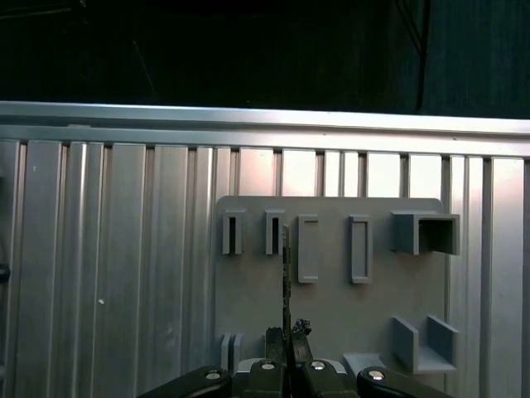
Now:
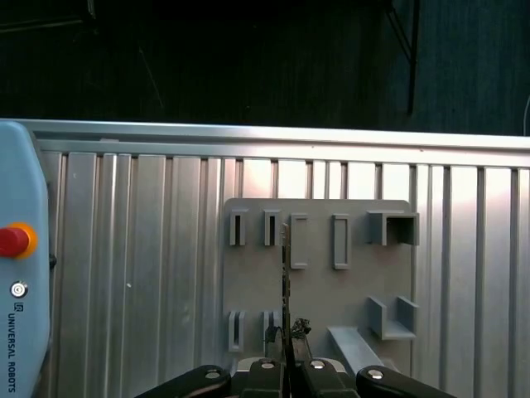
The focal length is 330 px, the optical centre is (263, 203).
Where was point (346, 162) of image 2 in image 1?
[365, 153]
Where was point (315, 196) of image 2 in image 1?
[327, 194]
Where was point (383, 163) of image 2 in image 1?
[409, 154]
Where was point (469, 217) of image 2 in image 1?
[514, 221]
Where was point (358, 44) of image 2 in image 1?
[364, 35]
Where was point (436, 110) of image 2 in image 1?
[447, 105]
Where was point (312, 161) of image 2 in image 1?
[324, 151]
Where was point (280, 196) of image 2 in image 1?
[284, 193]
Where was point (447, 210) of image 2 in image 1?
[487, 211]
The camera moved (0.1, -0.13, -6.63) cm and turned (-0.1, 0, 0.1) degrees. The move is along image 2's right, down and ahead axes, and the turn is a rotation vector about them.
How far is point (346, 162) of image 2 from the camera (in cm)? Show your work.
Match in image 1: (365, 153)
Lens distortion: small
Corrected for the turn = (365, 153) rotated by (0.1, 0, -0.1) degrees = (365, 152)
Disparity in x = 365 − 346 = 19 px
Pixels from centre = 365 − 263 = 102 px
Depth = (focal length × move right − pixels from centre × move ahead) / disparity = (330 × 0.1 − 102 × (-6.63)) / 19 = (33 − (-676.26)) / 19 = 709.26 / 19 = 37.3 cm
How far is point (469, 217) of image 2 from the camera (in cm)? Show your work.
Match in image 1: (514, 221)
Lens distortion: small
Corrected for the turn = (514, 221) rotated by (0.1, 0, -0.1) degrees = (514, 220)
Disparity in x = 514 − 469 = 45 px
Pixels from centre = 514 − 263 = 251 px
Depth = (focal length × move right − pixels from centre × move ahead) / disparity = (330 × 0.1 − 251 × (-6.63)) / 45 = (33 − (-1664.13)) / 45 = 1697.13 / 45 = 37.7 cm
